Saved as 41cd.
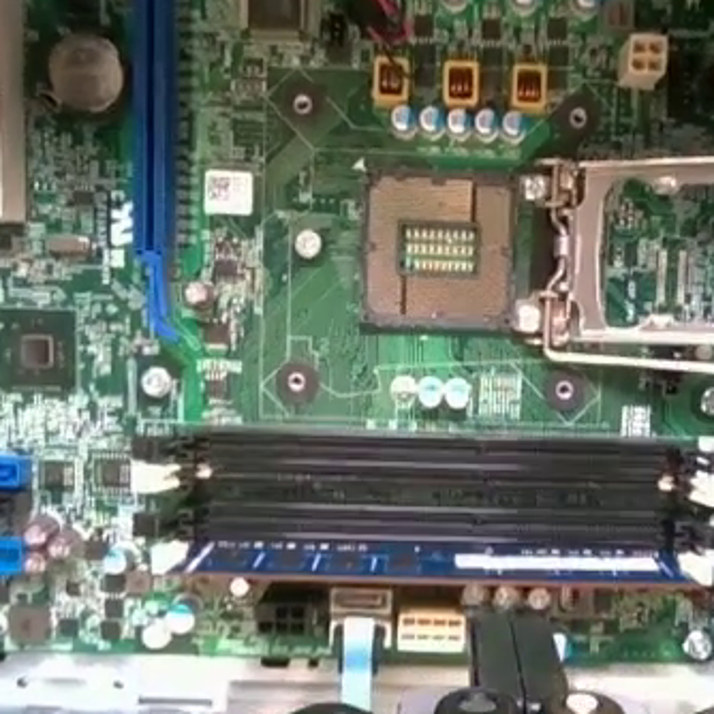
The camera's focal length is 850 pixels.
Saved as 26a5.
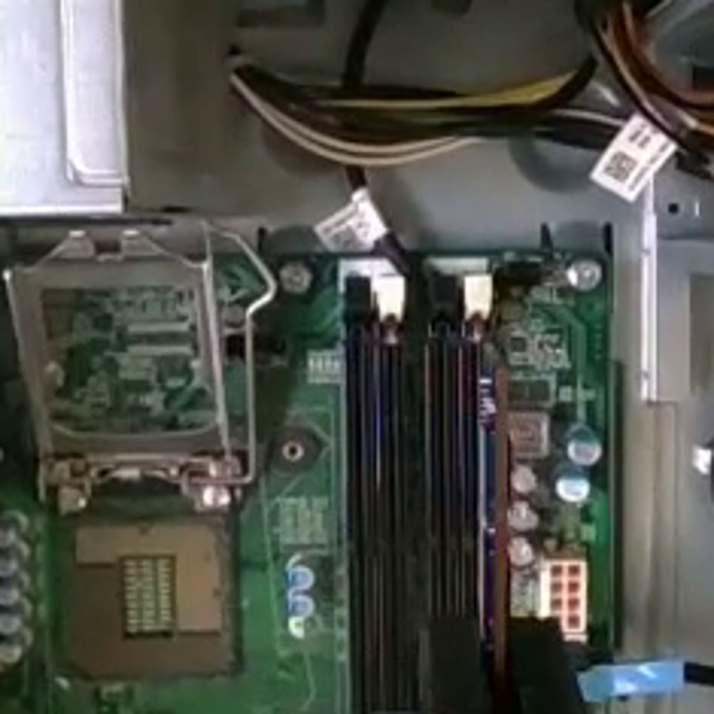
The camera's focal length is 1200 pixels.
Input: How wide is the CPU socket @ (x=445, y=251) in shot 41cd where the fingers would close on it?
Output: 3.9cm.
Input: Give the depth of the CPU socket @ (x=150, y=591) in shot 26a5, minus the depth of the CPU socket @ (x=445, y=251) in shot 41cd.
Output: 7.1cm.
